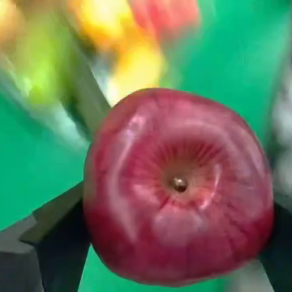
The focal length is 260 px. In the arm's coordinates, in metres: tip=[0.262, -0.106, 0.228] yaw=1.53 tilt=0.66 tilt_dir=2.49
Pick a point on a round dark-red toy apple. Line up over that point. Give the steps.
Round dark-red toy apple: at (179, 187)
Going straight down, the gripper lands at: (172, 194)
Gap right in the image ~ -0.015 m, ignoring height (the point only appears right of the landing spot because of the viewpoint)
Gap up in the image ~ 0.001 m
Image right, in the arm's axes = (cos(yaw), sin(yaw)) = (cos(1.53), sin(1.53)) = (0.041, 0.999)
Image up, in the arm's axes = (-sin(yaw), cos(yaw)) = (-0.999, 0.041)
Move = gap right * image right + gap up * image up = -0.015 * (0.041, 0.999) + 0.001 * (-0.999, 0.041) = (-0.002, -0.015) m
New position = tip + move = (0.262, -0.106) + (-0.002, -0.015) = (0.260, -0.121) m
Length of the move = sqrt((-0.002)**2 + (-0.015)**2) = 0.015 m
Already lined up (within 0.02 m)? 0.015 < 0.02, so yes
